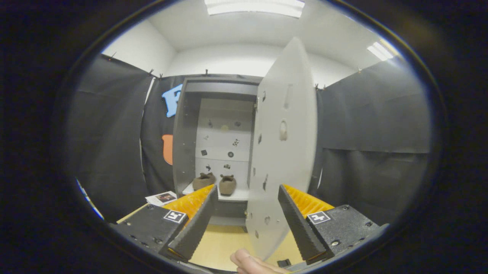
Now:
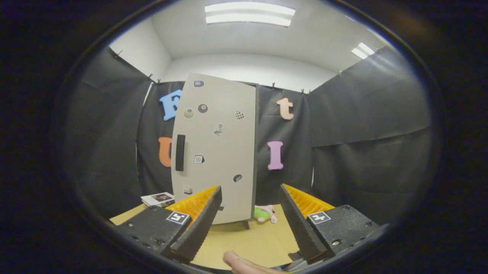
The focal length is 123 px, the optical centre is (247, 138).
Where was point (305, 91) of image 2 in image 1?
[320, 86]
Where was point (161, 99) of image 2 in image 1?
[163, 94]
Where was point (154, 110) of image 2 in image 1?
[157, 107]
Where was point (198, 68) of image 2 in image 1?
[203, 60]
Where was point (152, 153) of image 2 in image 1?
[156, 151]
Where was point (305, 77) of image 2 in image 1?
[321, 71]
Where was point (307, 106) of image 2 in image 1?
[321, 103]
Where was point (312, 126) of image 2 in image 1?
[325, 126]
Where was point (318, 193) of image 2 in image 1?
[322, 196]
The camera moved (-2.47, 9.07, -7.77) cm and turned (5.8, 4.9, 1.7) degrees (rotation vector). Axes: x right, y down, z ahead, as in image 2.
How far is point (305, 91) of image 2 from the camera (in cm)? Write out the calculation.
Same point in image 1: (320, 86)
Lens distortion: too large to triangulate
Depth ≈ 126.0 cm
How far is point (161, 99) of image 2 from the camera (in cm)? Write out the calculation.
Same point in image 1: (163, 94)
Lens distortion: too large to triangulate
Depth ≈ 96.4 cm
